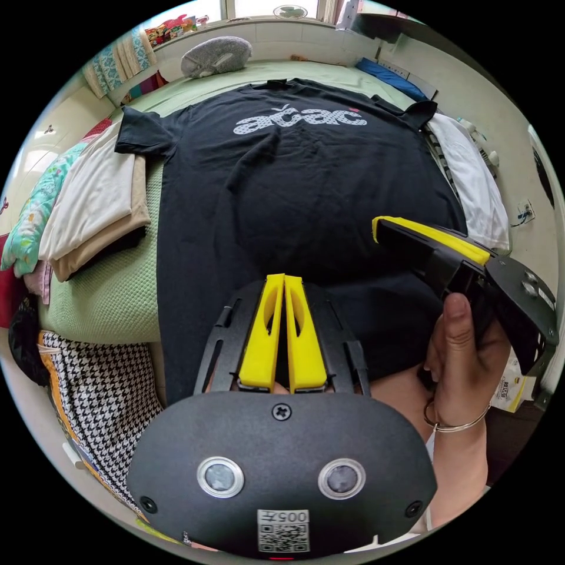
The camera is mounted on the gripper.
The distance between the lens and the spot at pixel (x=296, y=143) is 0.245 m.
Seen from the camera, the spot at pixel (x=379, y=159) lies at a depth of 0.234 m.
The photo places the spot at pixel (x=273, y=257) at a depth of 0.209 m.
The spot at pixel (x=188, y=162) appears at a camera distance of 0.232 m.
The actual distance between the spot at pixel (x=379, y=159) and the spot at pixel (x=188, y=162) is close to 0.371 m.
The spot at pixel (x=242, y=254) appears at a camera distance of 0.206 m.
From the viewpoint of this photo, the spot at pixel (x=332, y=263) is 0.215 m away.
